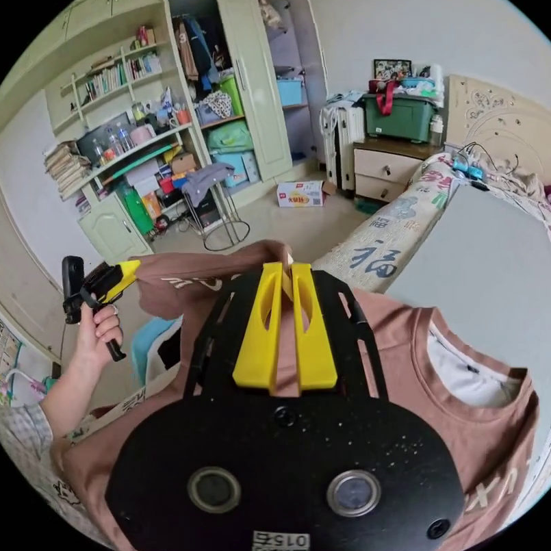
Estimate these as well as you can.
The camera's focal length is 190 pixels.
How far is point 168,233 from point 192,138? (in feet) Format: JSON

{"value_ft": 3.7}

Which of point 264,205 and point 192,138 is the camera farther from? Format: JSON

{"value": "point 264,205"}

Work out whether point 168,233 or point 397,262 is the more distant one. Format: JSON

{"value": "point 168,233"}

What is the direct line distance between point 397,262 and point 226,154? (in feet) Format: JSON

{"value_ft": 6.6}

